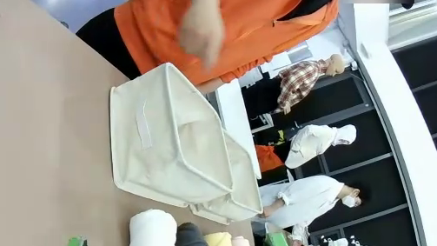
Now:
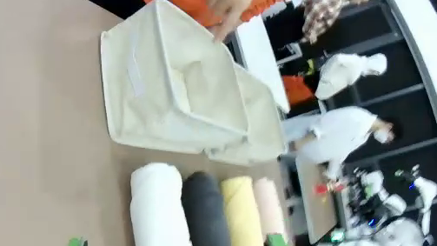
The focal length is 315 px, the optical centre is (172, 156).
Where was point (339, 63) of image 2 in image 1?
[310, 133]
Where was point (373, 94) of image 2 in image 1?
[340, 164]
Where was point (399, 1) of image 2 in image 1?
[371, 72]
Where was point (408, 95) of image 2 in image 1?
[376, 163]
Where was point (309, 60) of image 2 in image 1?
[280, 131]
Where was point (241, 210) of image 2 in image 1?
out of view
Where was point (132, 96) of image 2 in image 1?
[138, 148]
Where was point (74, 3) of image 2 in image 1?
[91, 56]
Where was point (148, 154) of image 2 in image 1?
[145, 203]
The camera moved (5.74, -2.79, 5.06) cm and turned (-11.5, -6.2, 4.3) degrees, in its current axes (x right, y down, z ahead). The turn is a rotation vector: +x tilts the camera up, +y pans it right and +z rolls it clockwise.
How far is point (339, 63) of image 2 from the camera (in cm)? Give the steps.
In image 1: (310, 133)
Lens distortion: too large to triangulate
Depth: about 288.5 cm
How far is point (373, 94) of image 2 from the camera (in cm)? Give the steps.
In image 1: (340, 164)
Lens distortion: too large to triangulate
Depth: about 389.8 cm
